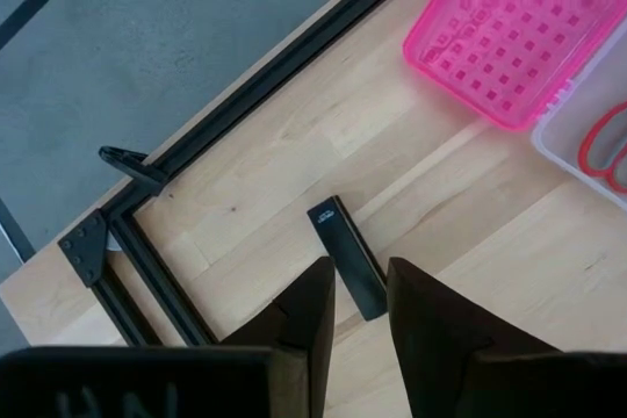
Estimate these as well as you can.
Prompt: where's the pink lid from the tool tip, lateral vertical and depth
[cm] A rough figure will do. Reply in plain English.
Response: About 15 centimeters to the right, 8 centimeters up and 29 centimeters forward.

